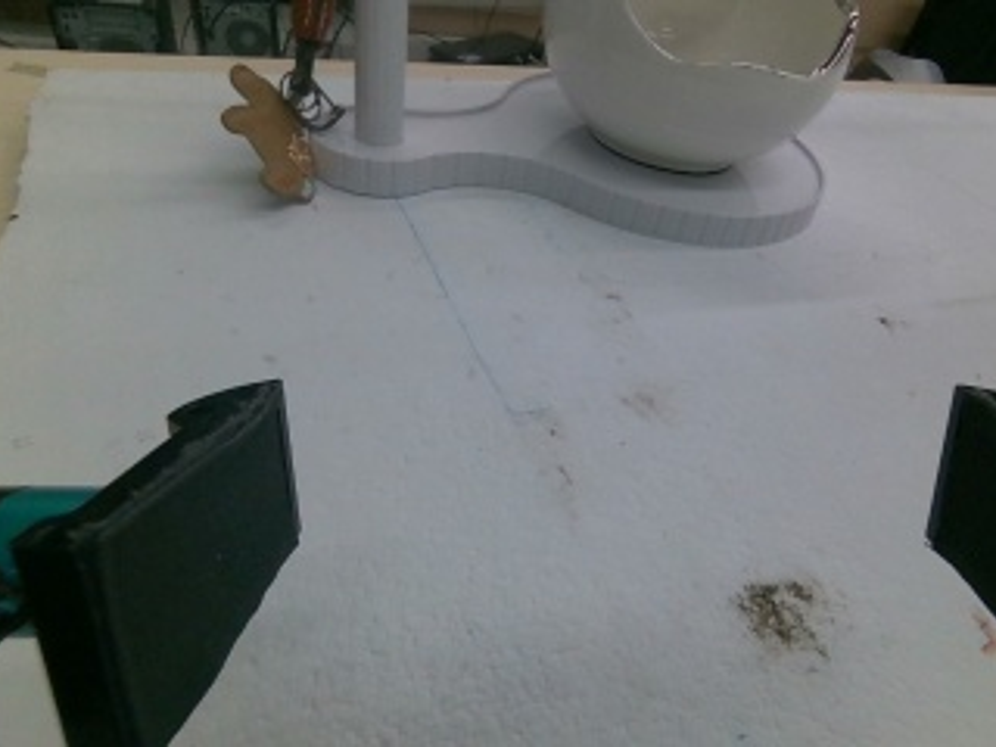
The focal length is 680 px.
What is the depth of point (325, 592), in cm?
14.9
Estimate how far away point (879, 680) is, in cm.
15.7
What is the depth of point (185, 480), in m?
0.066
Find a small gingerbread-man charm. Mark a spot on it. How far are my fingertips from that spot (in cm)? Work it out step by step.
Where the fingertips would meet: pixel (602, 418), depth ≈ 11.4 cm
Small gingerbread-man charm: pixel (263, 119), depth ≈ 25.4 cm
Forward = object depth - fingertip depth = 25.4 - 11.4 = 14.0 cm
Right of the fingertips ≈ -11.6 cm
Down from the fingertips ≈ -10.3 cm
Distance = √(forward² + right² + down²) = √(14.0² + (-11.6)² + (-10.3)²) = 20.9 cm
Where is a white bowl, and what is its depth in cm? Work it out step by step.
Position in the image: (698, 79)
Opposite edges: (561, 85), (835, 85)
Size in the image = 835 - 561 = 274 px
Actual size ≈ 11.4 cm
Depth = focal length × actual size / size in the image = 680 × 11.4 / 274 = 28.3 cm
